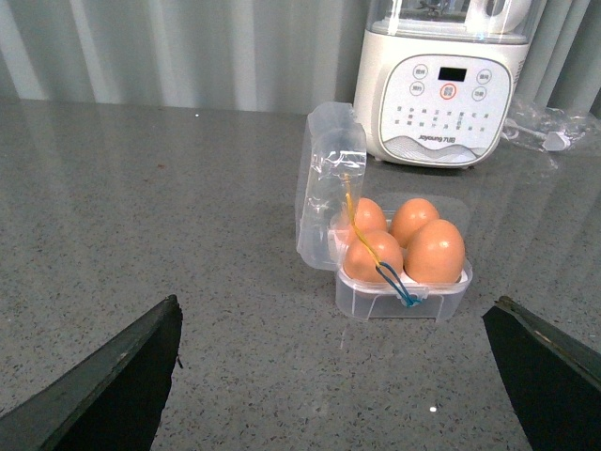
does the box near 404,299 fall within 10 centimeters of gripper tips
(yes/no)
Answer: no
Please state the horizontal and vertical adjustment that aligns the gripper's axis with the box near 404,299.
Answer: right 6.4 centimeters, then down 10.2 centimeters
